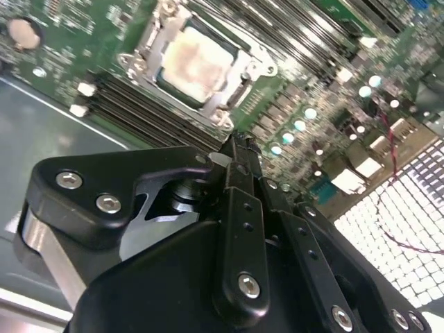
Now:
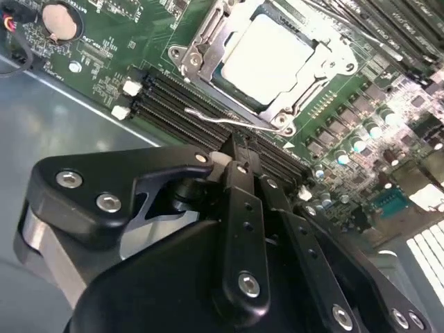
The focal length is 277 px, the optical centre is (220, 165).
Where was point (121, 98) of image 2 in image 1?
[78, 98]
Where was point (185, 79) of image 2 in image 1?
[133, 81]
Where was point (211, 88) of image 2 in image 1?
[156, 89]
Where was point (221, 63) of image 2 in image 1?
[162, 67]
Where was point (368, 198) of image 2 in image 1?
[306, 187]
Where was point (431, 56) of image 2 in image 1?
[333, 60]
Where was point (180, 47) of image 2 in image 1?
[126, 55]
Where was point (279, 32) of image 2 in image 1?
[205, 41]
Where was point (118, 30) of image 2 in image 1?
[74, 41]
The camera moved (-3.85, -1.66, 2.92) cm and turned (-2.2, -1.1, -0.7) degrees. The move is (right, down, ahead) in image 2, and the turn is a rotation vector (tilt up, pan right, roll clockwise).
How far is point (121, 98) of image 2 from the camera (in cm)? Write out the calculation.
In image 1: (78, 98)
Lens distortion: small
With the camera's turn undone = (78, 98) rotated by (2.2, 1.1, 0.7) degrees = (84, 86)
Shift in x = 84 - 121 = -37 px
Pixels from centre = 84 - 220 = -136 px
Depth = (focal length · move right - pixels from centre · move ahead) / shift = (277 · (-3.85) - (-136) · 2.92) / (-37) = (-1066.45 - (-397.12)) / (-37) = -669.33 / (-37) = 18.1 cm
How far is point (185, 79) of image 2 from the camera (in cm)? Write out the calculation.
In image 1: (133, 81)
Lens distortion: small
With the camera's turn undone = (133, 81) rotated by (2.2, 1.1, 0.7) degrees = (139, 69)
Shift in x = 139 - 185 = -46 px
Pixels from centre = 139 - 220 = -81 px
Depth = (focal length · move right - pixels from centre · move ahead) / shift = (277 · (-3.85) - (-81) · 2.92) / (-46) = (-1066.45 - (-236.52)) / (-46) = -829.93 / (-46) = 18.0 cm
